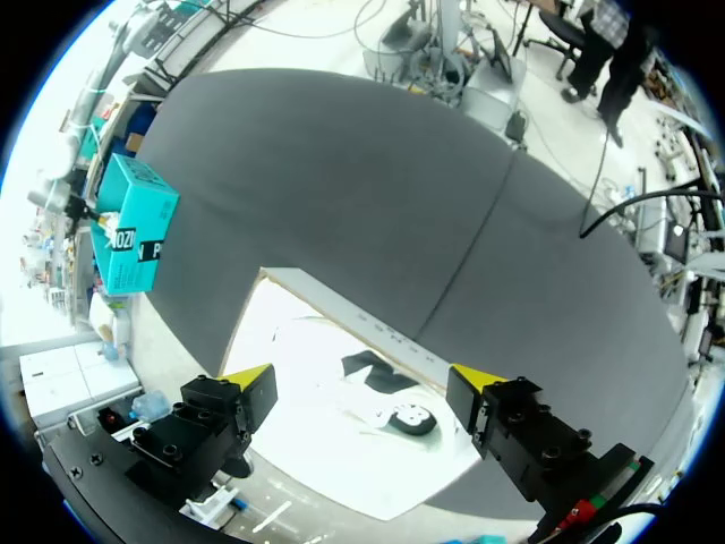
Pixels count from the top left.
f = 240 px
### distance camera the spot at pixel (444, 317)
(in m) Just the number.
0.328

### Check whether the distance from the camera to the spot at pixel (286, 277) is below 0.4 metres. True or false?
true

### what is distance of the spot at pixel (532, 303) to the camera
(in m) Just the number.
0.299

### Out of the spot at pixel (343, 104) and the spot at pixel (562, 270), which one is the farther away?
spot at pixel (343, 104)

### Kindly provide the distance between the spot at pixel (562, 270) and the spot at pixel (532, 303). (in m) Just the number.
0.079

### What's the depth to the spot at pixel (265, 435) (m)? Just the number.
0.287

